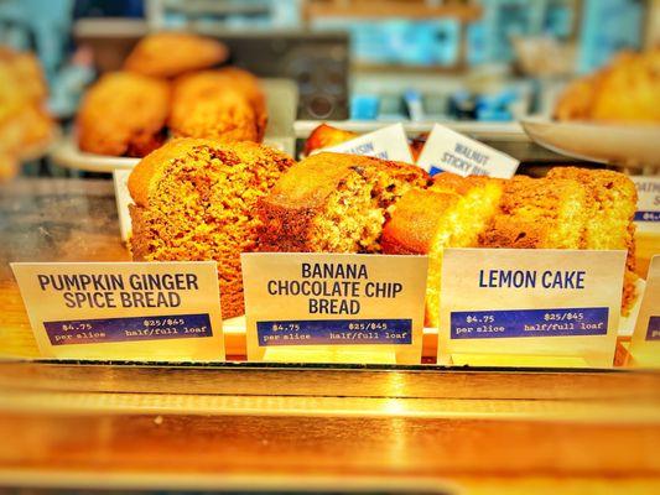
When the paper label card near [123, 311] is compared to the muffin near [173, 55], the one with the greater longest dimension is the muffin.
Depth-wise, of the muffin near [173, 55] and the paper label card near [123, 311], the nearer is the paper label card.
